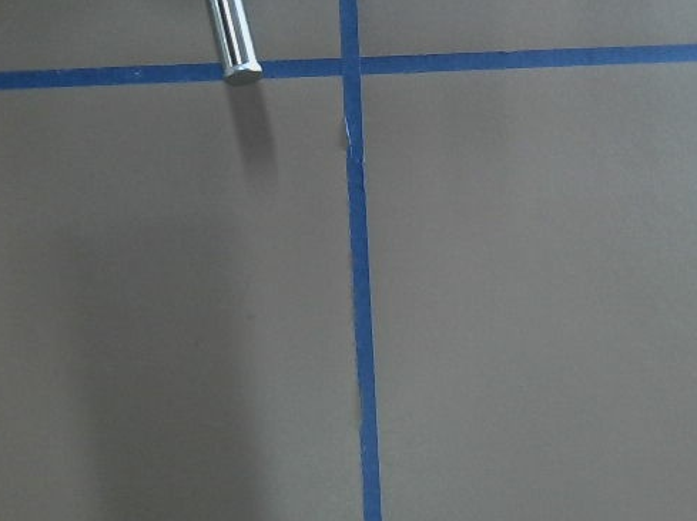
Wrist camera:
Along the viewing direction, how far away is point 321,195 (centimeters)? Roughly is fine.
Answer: Roughly 37cm.
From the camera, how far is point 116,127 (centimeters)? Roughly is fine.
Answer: Roughly 37cm.
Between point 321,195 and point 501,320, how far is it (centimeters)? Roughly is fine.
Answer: Roughly 12cm.
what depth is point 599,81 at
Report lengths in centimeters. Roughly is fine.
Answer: Roughly 37cm.
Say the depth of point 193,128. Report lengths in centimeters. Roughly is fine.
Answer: Roughly 37cm.
